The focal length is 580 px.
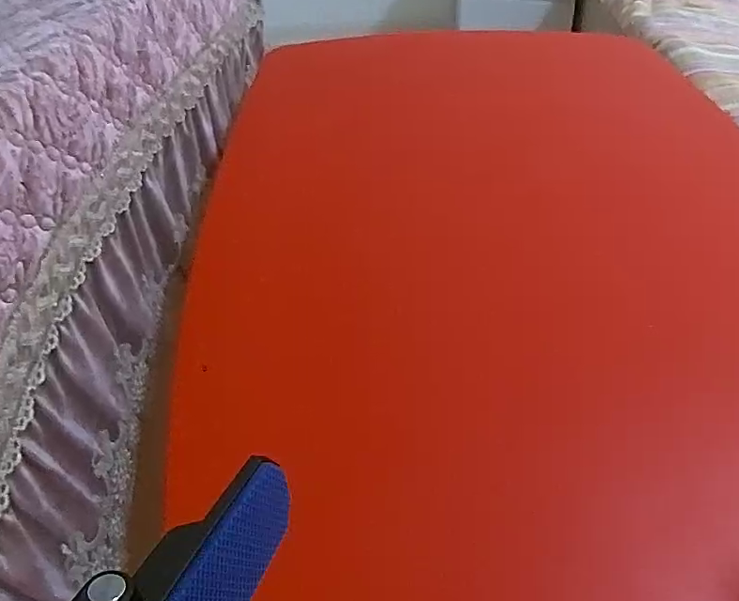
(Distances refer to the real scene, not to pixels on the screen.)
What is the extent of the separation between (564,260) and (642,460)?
159mm

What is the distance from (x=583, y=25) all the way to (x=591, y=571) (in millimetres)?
1681

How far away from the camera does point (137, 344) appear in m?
0.465

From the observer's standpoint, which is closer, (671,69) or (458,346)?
(458,346)

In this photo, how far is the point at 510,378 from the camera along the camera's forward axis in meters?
0.316

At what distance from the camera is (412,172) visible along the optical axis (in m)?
0.468

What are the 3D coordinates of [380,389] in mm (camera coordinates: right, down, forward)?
(6, 49, 320)

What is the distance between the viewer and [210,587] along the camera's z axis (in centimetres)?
8.8

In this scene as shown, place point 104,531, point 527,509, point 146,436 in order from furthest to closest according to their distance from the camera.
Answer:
point 146,436
point 104,531
point 527,509

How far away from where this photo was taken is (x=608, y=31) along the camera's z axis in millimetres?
1250

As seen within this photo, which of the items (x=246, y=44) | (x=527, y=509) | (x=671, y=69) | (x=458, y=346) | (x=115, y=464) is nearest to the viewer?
(x=527, y=509)

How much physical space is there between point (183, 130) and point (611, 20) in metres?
1.124

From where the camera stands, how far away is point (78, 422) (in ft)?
1.230

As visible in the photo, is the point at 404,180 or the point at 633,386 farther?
the point at 404,180

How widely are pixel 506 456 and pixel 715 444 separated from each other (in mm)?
117

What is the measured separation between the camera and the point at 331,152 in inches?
19.67

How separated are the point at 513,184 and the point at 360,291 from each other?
164mm

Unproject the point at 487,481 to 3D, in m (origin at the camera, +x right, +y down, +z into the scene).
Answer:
(0.056, 0.090, 0.273)

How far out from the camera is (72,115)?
13.94 inches

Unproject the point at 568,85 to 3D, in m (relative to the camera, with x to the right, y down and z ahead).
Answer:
(0.209, -0.239, 0.578)

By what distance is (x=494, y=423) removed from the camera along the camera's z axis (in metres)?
0.296

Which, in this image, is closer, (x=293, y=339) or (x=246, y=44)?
(x=293, y=339)

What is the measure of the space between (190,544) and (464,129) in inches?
18.99
